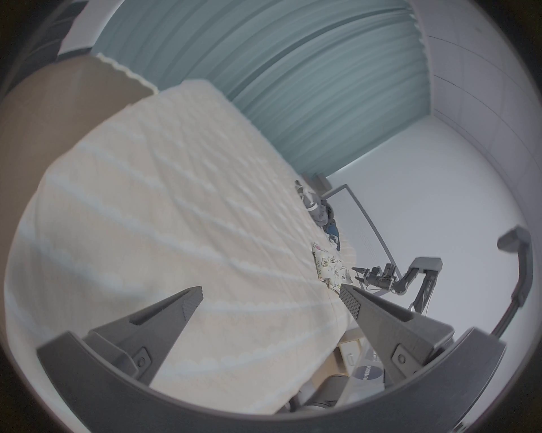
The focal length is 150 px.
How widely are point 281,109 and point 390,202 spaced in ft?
5.498

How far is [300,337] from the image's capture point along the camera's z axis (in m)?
0.263

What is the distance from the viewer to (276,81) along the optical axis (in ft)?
3.431

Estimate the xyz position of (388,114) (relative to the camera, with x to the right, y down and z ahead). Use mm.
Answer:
(1596, -1380, 1373)

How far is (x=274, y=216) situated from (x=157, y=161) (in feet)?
1.205

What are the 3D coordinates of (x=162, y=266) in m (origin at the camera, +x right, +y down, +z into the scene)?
(-0.134, 0.063, 0.152)

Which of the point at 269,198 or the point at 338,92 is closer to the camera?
the point at 269,198

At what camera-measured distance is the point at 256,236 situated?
35.4 centimetres

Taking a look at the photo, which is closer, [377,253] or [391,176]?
[377,253]

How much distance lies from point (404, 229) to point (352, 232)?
63.4 centimetres

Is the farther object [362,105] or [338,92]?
[362,105]

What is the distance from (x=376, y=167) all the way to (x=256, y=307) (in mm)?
2341

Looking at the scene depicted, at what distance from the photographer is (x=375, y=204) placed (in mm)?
1622

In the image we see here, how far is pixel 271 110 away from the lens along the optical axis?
1.272 meters

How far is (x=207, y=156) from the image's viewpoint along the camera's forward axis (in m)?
0.353

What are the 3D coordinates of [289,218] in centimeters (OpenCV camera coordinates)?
(8.1, 1.0, 60.9)

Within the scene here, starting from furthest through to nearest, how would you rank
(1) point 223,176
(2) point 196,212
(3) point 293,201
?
(3) point 293,201 → (1) point 223,176 → (2) point 196,212

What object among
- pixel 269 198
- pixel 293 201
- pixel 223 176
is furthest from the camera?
pixel 293 201

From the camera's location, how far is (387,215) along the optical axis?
1488mm

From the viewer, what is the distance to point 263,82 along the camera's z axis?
1.039 m

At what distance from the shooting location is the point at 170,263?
0.531ft

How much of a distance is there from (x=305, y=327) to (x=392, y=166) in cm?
229.7

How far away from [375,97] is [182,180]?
2.181 metres
